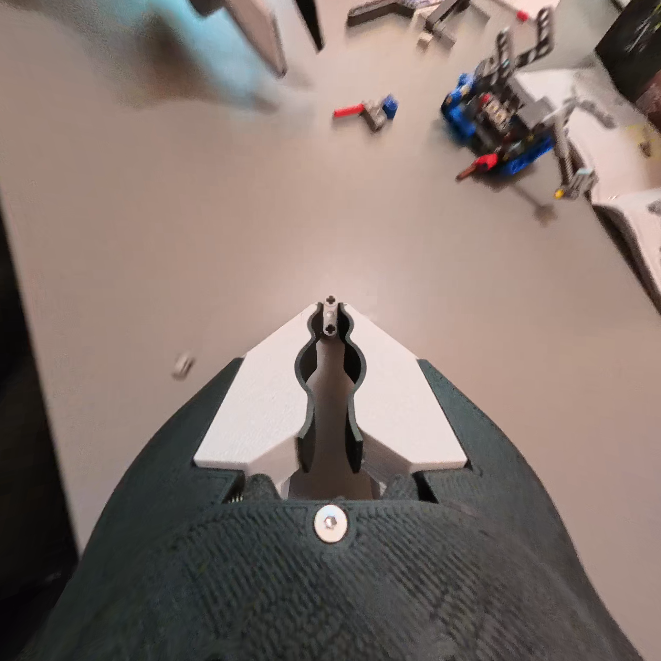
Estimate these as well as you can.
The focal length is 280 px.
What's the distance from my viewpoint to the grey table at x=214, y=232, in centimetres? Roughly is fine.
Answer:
Approximately 16 centimetres.
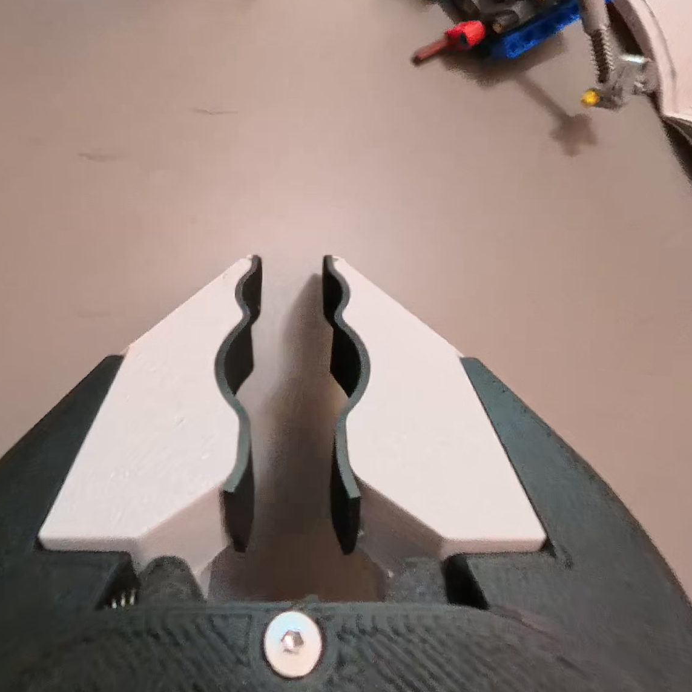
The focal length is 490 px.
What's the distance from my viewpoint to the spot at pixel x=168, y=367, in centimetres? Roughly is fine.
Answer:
Approximately 9 centimetres.
